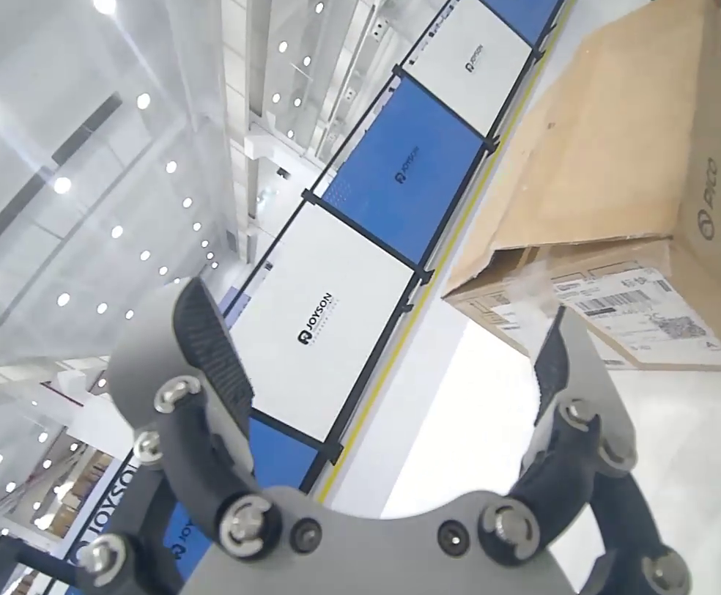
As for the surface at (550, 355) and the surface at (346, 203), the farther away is the surface at (346, 203).
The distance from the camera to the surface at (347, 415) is 8.2 feet.
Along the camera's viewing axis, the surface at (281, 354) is 7.9 feet out.
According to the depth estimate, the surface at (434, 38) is 9.3 feet from the camera.
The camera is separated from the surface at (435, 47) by 9.3 feet.
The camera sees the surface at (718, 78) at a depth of 0.7 feet.
